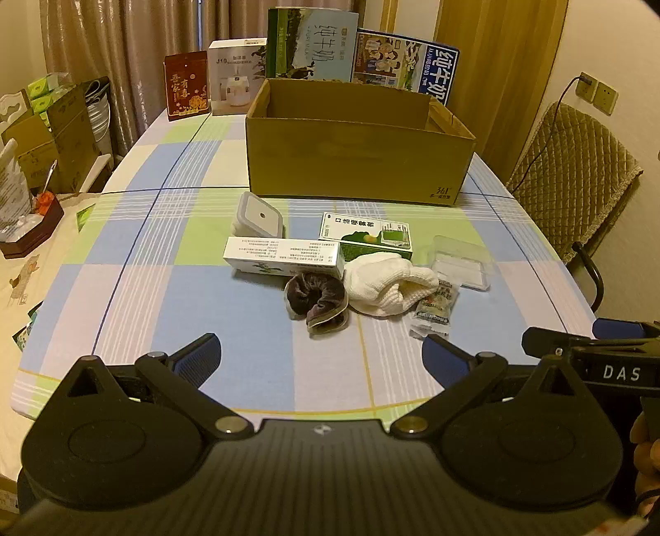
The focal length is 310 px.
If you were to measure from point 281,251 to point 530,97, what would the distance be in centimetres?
109.9

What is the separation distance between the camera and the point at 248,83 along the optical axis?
61.8 cm

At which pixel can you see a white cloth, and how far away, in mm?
[387, 283], 295 mm

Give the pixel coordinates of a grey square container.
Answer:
[258, 217]

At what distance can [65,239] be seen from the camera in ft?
2.336

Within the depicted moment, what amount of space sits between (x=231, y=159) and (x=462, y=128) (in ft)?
1.333

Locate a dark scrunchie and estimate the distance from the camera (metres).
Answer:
(317,298), 0.312 metres

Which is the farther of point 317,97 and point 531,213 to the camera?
point 531,213

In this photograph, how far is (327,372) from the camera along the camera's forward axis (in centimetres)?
27.9

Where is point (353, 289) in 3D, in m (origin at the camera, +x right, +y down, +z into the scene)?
(0.031, 0.028, 0.312)

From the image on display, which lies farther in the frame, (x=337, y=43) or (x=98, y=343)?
(x=337, y=43)

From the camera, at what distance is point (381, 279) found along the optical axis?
0.972ft

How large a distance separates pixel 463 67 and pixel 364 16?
78.8 centimetres

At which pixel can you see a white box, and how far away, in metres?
(285, 256), 0.306 metres

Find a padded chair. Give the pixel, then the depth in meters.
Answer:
(573,177), 0.690 meters

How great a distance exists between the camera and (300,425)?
0.198 feet

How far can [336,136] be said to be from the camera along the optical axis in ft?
1.265

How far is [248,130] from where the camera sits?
0.375m

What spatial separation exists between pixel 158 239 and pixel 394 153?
34.9 centimetres

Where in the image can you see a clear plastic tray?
(461, 262)

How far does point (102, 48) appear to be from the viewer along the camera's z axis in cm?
99.8

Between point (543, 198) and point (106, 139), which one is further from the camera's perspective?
point (106, 139)

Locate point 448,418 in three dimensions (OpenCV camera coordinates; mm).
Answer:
(29, 37, 61)
